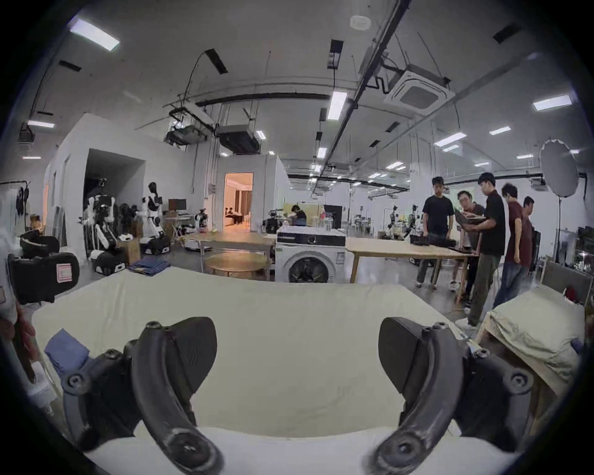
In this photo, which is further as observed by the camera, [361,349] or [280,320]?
[280,320]

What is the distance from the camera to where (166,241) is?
123.42 inches

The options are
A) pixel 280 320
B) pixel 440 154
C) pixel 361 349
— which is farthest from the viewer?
pixel 440 154

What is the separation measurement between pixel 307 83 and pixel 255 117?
3.92 m

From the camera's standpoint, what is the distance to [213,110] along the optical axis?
15.182 ft

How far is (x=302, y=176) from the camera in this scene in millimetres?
7685

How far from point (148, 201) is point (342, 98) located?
14.693 ft

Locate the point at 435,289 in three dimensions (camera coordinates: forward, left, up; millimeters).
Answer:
(2192, -2229, -833)

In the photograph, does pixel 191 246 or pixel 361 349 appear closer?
pixel 361 349

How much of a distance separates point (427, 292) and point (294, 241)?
2282 mm

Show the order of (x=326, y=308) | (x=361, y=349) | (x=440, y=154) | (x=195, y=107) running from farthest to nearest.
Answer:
(x=440, y=154) > (x=195, y=107) > (x=326, y=308) > (x=361, y=349)

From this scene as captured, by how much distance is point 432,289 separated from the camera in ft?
7.15

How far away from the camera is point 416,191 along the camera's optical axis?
17.331 ft

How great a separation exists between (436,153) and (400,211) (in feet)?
9.25

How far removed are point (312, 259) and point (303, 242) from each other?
174 millimetres

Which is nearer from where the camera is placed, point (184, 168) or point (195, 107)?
point (195, 107)

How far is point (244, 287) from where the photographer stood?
966 mm

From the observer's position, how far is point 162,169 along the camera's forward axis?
13.295 ft

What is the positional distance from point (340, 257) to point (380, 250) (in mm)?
367

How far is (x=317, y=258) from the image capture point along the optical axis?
1462 mm

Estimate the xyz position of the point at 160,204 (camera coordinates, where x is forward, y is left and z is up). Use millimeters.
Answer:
(3035, 2971, 728)

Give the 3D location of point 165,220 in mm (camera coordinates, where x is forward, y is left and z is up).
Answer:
(3786, 3481, 466)

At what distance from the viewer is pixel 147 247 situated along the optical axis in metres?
2.79
